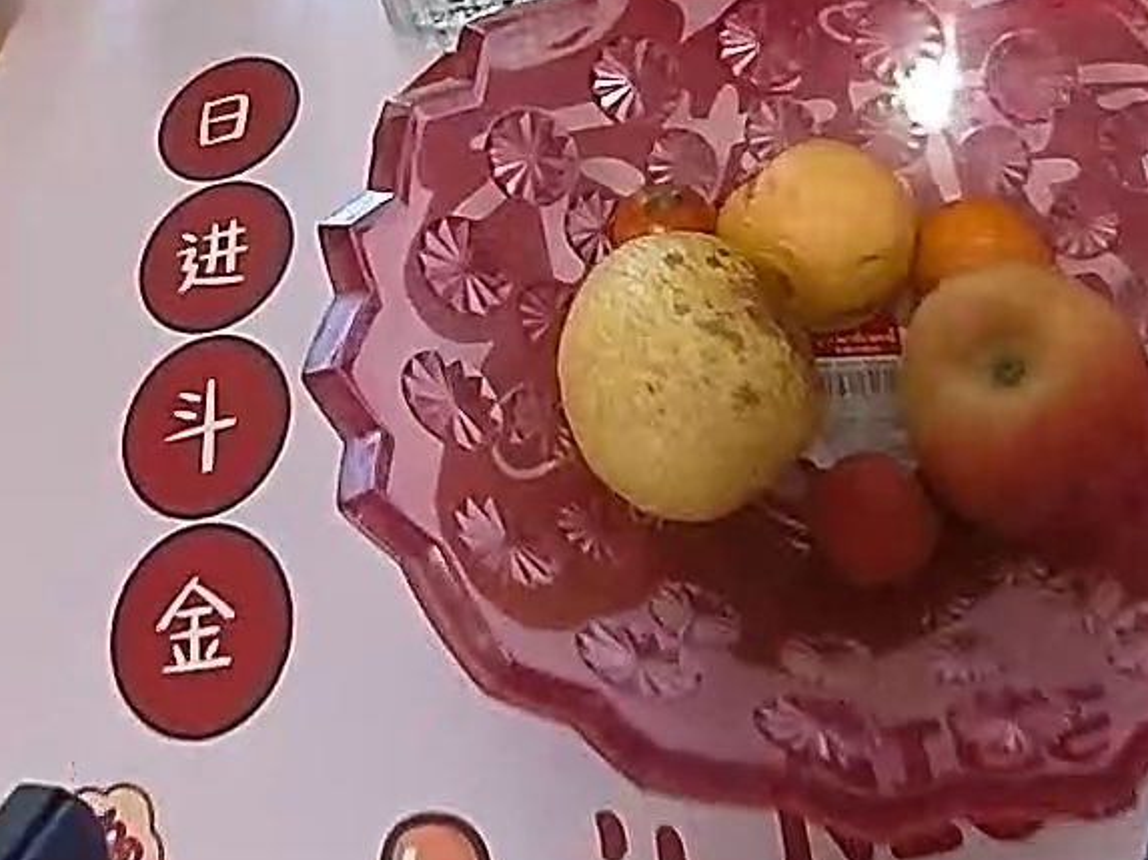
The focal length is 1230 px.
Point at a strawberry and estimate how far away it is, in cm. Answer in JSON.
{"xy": [872, 520], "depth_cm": 28.8}
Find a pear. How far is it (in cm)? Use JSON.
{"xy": [686, 379], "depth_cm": 27.4}
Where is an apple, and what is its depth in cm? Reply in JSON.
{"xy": [1026, 399], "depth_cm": 27.3}
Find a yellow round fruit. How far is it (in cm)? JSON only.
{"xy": [832, 229], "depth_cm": 31.2}
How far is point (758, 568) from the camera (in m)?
0.303
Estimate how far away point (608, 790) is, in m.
0.291
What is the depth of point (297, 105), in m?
0.420
